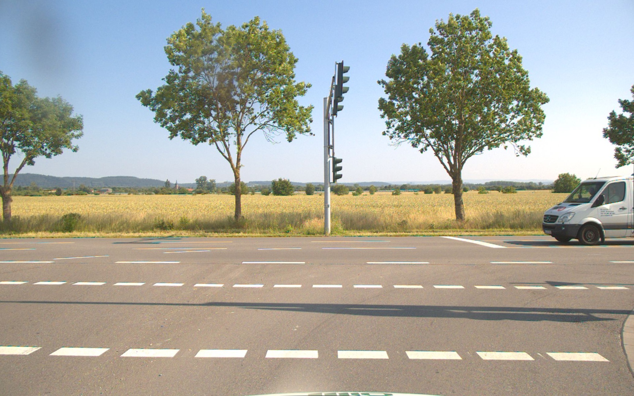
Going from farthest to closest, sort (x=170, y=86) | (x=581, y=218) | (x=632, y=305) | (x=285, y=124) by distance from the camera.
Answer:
(x=285, y=124) > (x=170, y=86) > (x=581, y=218) > (x=632, y=305)

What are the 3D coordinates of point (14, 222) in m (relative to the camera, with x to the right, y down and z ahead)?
(-18.76, 1.61, 32.52)

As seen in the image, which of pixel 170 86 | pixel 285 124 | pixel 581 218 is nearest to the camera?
pixel 581 218

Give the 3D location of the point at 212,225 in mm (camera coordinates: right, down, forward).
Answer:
(-6845, 1813, 33115)

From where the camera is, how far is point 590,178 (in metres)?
19.5

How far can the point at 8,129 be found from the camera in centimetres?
3635

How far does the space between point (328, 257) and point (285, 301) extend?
6.29m

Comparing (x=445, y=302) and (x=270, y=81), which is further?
(x=270, y=81)

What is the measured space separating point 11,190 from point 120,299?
30479 mm

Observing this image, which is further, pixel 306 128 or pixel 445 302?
pixel 306 128

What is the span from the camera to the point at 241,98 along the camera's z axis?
3303cm

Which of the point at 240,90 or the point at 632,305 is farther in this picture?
the point at 240,90

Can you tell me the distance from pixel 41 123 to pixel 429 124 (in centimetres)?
2370

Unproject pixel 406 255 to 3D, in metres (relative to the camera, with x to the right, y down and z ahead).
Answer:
(2.27, 1.56, 14.33)

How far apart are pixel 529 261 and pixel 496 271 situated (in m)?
2.18

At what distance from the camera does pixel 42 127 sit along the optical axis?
32.3 metres

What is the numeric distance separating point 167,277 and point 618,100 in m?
34.6

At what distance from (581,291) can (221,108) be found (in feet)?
99.4

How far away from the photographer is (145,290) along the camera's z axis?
8.67 metres

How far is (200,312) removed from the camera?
711cm

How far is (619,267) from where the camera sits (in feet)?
38.4

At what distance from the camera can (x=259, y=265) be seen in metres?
12.2

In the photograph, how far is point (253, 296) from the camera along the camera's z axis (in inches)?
324
